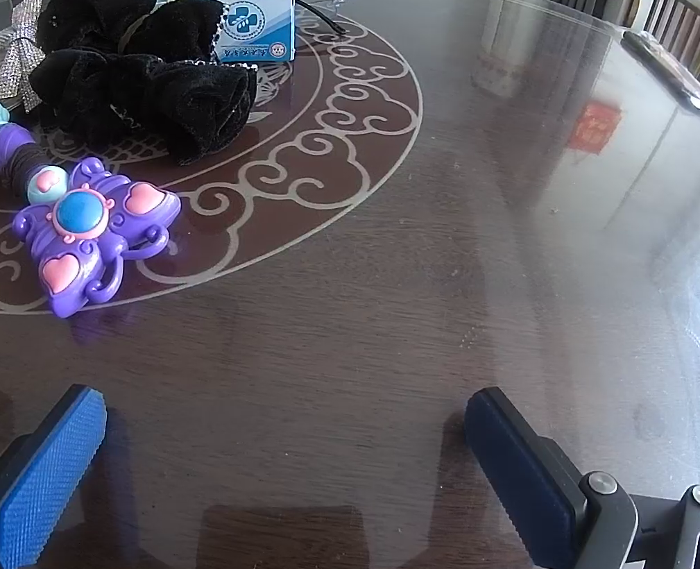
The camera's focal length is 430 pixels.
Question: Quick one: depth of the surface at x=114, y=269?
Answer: roughly 125 mm

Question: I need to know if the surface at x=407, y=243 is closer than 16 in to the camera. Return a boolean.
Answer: true

